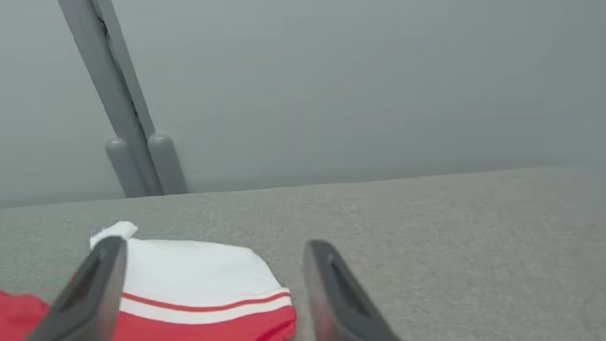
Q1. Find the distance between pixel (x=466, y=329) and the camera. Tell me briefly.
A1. Relative to the camera, pixel (x=466, y=329) sits at a depth of 291mm.

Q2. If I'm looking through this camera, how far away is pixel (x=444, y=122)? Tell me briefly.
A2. The camera is separated from pixel (x=444, y=122) by 688mm.

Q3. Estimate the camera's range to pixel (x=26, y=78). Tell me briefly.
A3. From where the picture was taken, pixel (x=26, y=78) is about 623mm away.

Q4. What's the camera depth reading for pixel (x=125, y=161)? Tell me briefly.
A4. The estimated depth of pixel (x=125, y=161) from the camera is 723mm.

